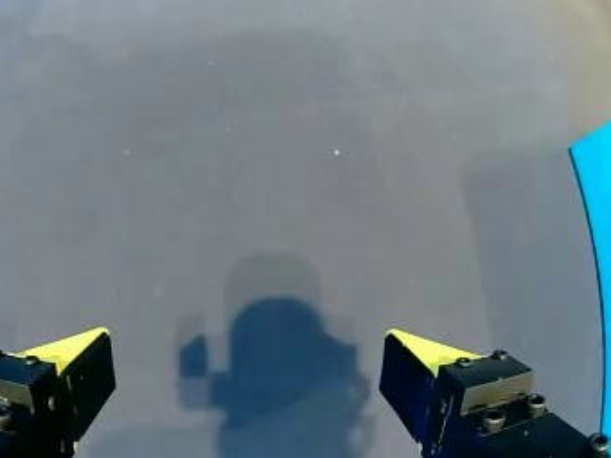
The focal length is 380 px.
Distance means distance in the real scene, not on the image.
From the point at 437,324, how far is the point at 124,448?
0.264 metres

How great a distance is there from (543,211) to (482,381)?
11.37 inches

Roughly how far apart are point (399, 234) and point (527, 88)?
21.0 centimetres

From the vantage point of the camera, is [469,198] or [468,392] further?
[469,198]

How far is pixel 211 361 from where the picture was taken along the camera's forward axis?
0.258 metres

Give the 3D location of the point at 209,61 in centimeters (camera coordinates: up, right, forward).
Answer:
(14.2, -7.9, 29.2)

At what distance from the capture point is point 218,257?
0.884ft

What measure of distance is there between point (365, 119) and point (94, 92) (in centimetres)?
23.7

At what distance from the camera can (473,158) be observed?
0.297m

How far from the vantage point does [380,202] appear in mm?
285

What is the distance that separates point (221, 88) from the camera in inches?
11.37

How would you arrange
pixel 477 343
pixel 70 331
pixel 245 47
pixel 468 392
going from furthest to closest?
pixel 245 47
pixel 477 343
pixel 70 331
pixel 468 392

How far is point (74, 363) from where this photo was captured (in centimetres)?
8.0

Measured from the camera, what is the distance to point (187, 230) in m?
0.271

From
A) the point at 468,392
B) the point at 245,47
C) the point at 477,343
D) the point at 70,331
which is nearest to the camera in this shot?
the point at 468,392

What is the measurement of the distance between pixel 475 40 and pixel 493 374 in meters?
0.349

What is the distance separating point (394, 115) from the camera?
29.7 centimetres

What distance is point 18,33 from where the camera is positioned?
0.928ft

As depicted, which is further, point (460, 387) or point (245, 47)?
point (245, 47)

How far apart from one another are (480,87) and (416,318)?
0.704 feet

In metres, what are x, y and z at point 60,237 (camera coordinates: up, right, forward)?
(-0.011, -0.197, 0.260)

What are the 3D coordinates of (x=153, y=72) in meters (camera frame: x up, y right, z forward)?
(0.135, -0.128, 0.287)
